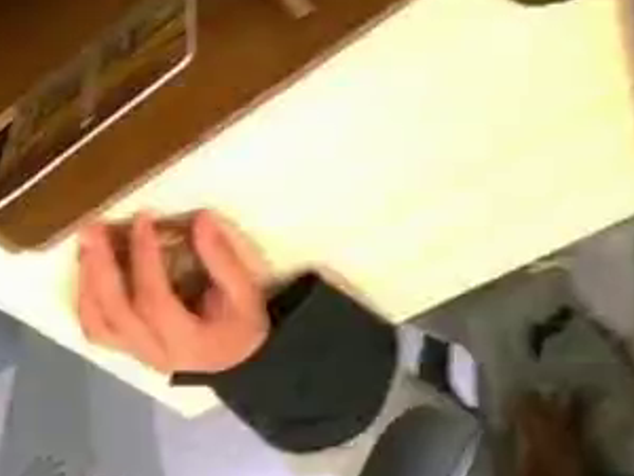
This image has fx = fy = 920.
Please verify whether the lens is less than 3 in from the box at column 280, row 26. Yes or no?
No
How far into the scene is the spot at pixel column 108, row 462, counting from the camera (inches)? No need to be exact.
It's roughly 52 in from the lens.
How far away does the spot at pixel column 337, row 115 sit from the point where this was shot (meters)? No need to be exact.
Maybe 0.44 m.
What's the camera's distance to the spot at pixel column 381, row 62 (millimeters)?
The depth is 419 mm.
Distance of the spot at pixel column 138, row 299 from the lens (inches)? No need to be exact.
18 in or so.
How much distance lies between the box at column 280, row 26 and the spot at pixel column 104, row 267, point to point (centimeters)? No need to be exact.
Around 26 cm.
